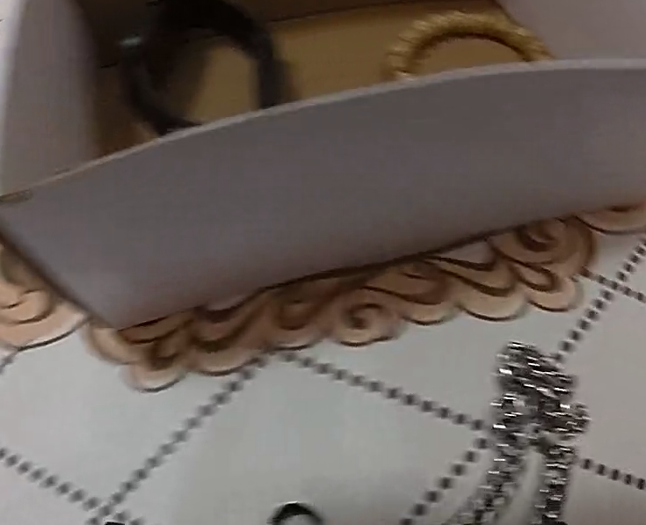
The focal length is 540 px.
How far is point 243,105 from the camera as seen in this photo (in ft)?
0.60

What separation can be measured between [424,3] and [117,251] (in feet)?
0.55

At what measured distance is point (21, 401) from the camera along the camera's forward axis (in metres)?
0.14

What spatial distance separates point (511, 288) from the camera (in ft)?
0.50

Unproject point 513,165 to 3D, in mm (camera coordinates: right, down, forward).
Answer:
(46, -25, 127)

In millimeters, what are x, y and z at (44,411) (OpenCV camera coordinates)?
(-81, 39, 137)

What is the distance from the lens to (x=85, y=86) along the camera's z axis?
0.533ft

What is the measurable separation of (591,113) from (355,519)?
0.12m

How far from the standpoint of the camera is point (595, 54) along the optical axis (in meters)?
0.17

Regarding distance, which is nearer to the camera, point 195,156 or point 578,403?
point 195,156

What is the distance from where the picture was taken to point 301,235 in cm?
12.9

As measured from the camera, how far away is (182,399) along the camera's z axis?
0.14m

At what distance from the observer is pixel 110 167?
3.42 inches

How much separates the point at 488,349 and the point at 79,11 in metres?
0.18

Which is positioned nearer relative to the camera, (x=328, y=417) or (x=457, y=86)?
(x=457, y=86)

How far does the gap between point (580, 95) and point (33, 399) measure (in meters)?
0.16

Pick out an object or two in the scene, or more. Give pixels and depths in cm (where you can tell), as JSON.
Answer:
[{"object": "white cardboard box", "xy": [330, 193], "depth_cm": 11.7}, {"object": "gold bangle", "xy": [461, 44]}, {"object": "patterned table", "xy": [242, 448], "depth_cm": 13.2}, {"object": "black bracelet", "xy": [198, 53]}]

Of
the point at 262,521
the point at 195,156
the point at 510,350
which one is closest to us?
the point at 195,156
